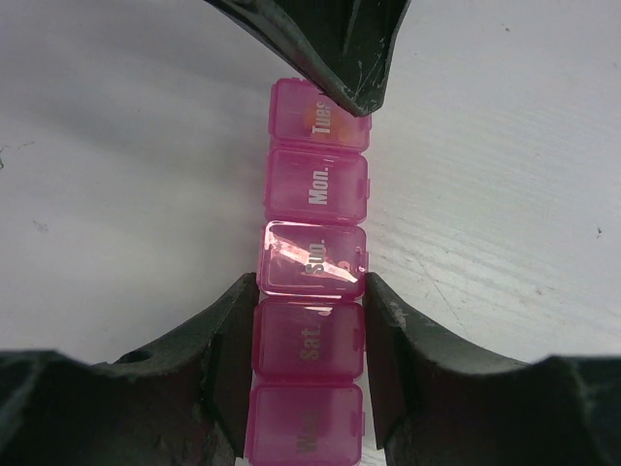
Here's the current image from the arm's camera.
The depth gap between the surface at column 215, row 359 and the farther surface at column 584, row 341 is 8 centimetres.
Of the two, the surface at column 122, row 132 and the surface at column 312, row 122, the farther is the surface at column 122, row 132.
The surface at column 485, row 300 has a depth from the camera of 16 centimetres.
Looking through the camera, the surface at column 301, row 132 is about 14 centimetres away.
The surface at column 380, row 113 sits 17 centimetres from the camera.
The actual distance between the surface at column 215, row 359 and the surface at column 122, row 132 is close to 13 centimetres.
The 3D distance between the surface at column 312, row 122 and the surface at column 485, row 300 comes to 10 centimetres.
The surface at column 301, row 132 and the surface at column 584, row 341 sit about 14 centimetres from each other.
